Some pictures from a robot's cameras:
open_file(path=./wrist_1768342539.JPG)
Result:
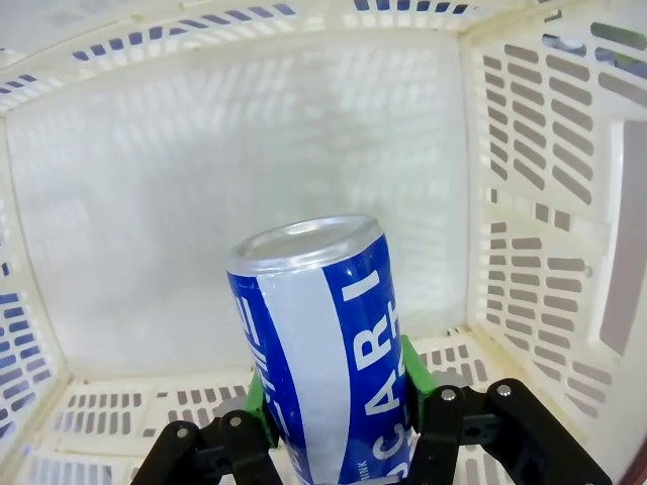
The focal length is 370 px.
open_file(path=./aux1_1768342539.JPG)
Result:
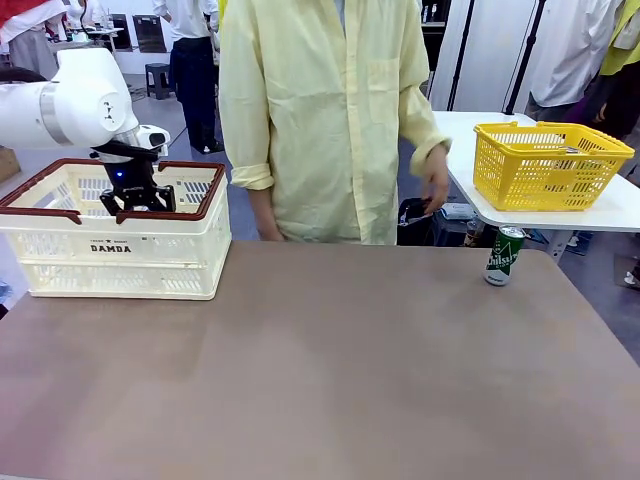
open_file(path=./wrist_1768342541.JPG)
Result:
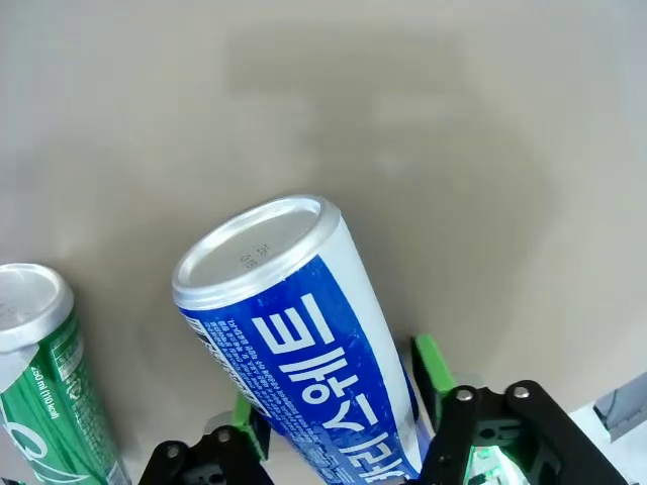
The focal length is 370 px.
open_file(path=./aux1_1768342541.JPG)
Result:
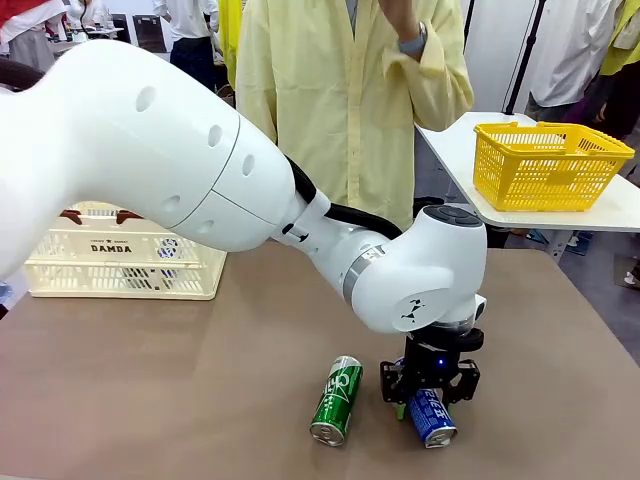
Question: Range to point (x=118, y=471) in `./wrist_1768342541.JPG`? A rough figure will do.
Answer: 13 cm

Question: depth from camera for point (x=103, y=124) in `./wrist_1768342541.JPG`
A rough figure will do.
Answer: 10 cm

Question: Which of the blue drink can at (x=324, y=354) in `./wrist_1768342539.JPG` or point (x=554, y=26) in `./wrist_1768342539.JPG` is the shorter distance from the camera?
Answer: The blue drink can at (x=324, y=354) in `./wrist_1768342539.JPG`

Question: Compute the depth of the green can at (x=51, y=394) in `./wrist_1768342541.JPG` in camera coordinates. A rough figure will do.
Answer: 10 cm

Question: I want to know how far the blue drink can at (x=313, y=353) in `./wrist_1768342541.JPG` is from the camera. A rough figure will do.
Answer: 9 cm

